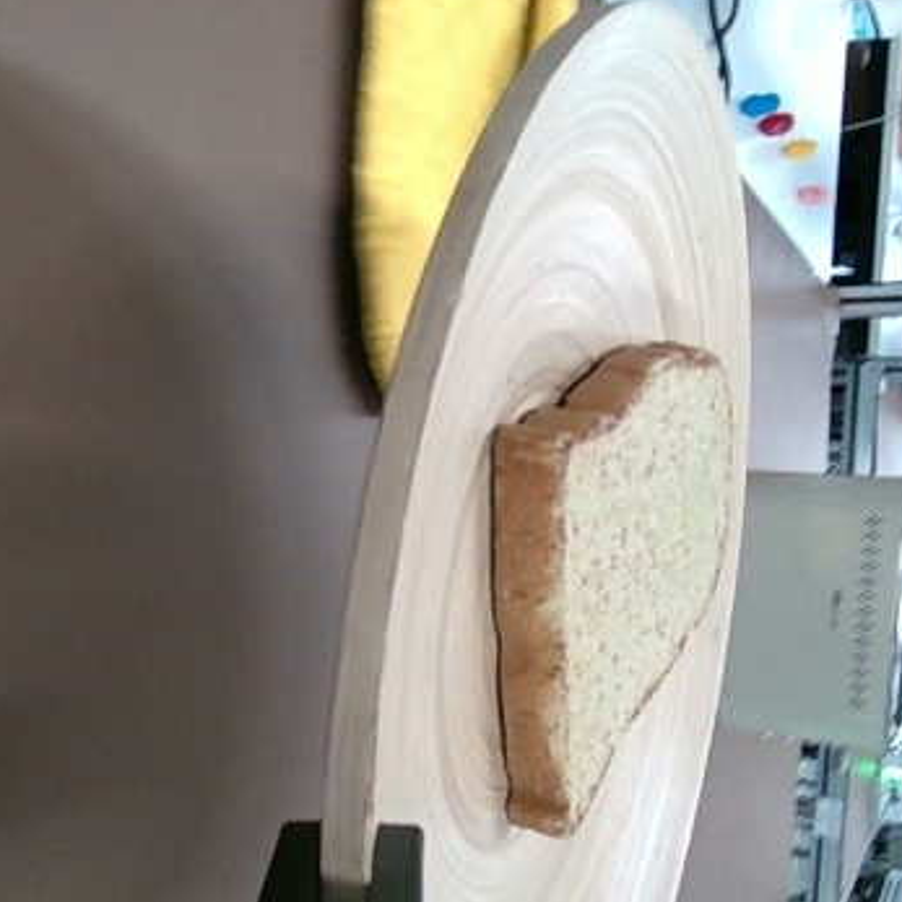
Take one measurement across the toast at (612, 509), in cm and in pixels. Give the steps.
Actual size ~ 10.6 cm
Edges: (612, 352), (612, 757)
Apparent size = 757 - 352 = 405 px
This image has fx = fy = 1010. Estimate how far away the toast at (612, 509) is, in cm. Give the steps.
Distance = focal length * actual size / apparent size = 1010 * 10.6 / 405 = 26.4 cm
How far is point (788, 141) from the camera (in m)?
1.157
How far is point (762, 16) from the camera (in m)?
1.018
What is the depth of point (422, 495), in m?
0.150
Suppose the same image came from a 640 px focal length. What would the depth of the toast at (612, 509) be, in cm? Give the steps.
Distance = focal length * actual size / apparent size = 640 * 10.6 / 405 = 16.8 cm
